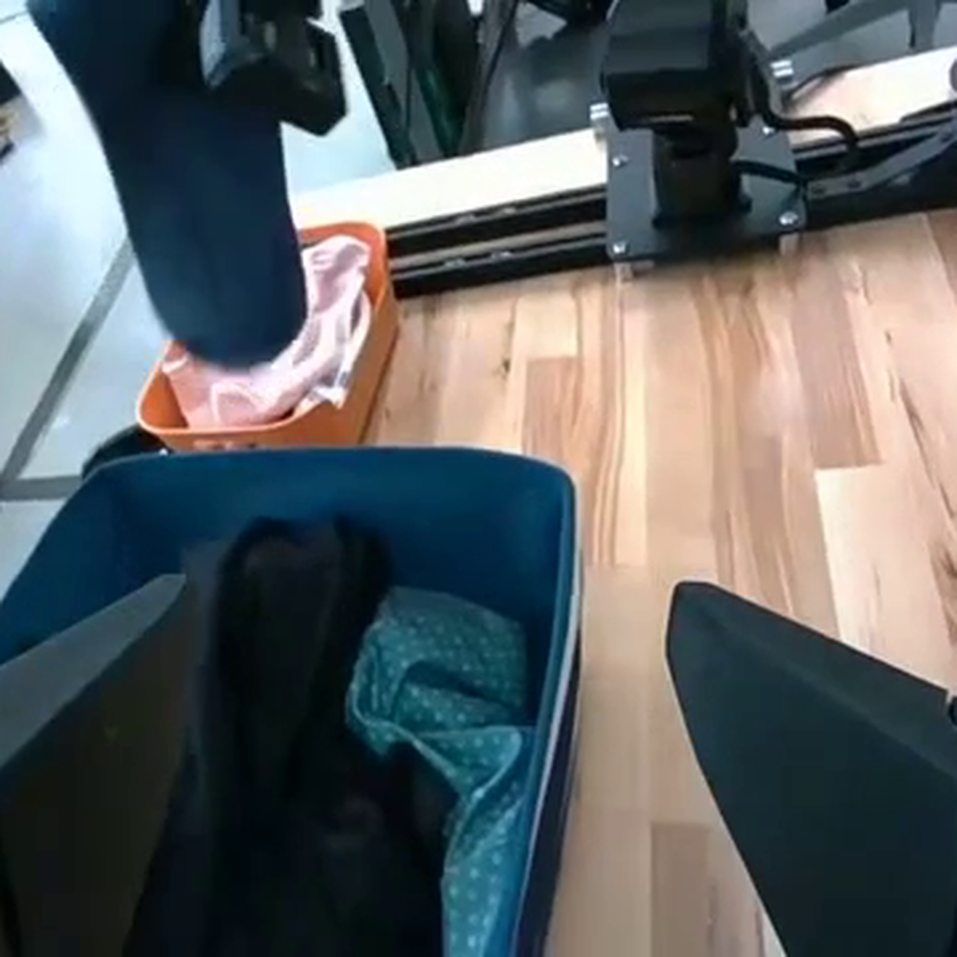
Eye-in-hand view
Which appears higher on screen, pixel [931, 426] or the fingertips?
pixel [931, 426]
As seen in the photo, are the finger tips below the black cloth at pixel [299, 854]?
no
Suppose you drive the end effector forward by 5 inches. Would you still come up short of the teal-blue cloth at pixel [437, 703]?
yes
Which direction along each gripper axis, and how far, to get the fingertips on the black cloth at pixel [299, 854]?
1.4 inches left / 8.0 inches down / 7.0 inches forward
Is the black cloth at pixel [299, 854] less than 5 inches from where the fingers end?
no
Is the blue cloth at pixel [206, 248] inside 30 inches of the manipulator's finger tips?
yes
